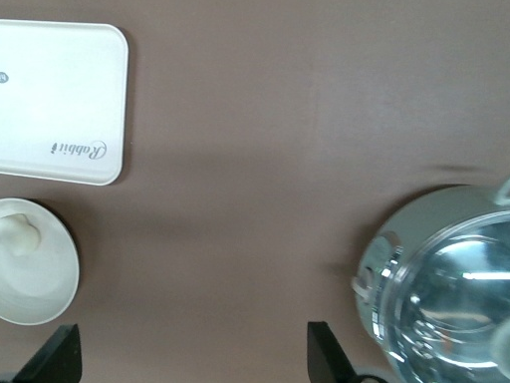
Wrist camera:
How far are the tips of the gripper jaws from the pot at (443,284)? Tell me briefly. 404 mm, roughly.
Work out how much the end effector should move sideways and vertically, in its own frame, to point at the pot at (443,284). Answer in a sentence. You'd move 279 mm to the right and 87 mm down.
